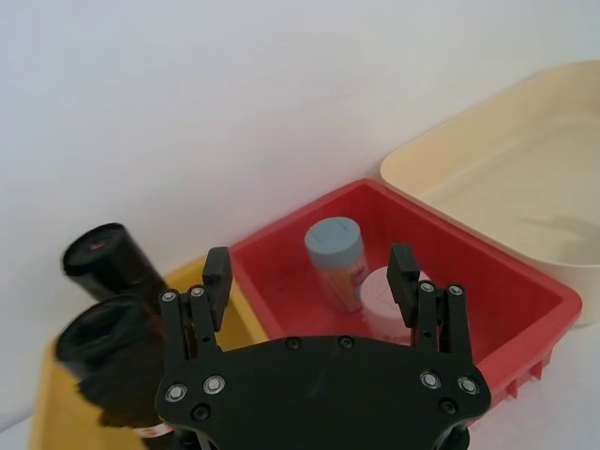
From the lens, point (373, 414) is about 0.092 m away.
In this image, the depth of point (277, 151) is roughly 0.381 m.
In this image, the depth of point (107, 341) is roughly 0.177 m.
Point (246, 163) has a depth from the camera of 0.372 m.
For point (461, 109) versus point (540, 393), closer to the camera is point (540, 393).
